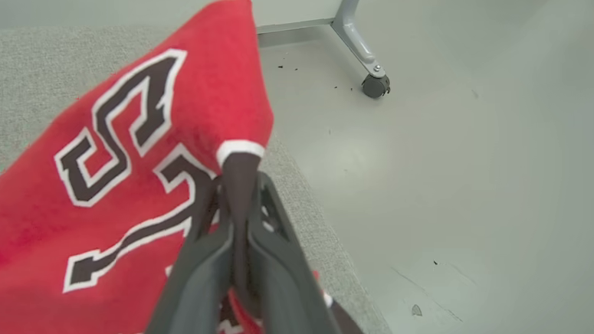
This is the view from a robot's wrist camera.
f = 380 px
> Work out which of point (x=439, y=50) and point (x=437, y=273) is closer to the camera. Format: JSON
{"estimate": "point (x=437, y=273)"}
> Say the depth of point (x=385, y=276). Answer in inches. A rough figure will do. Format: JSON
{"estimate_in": 27}
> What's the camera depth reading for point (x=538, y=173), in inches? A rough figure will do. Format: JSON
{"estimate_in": 38}
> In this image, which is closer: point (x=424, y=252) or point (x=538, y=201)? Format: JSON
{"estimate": "point (x=424, y=252)"}
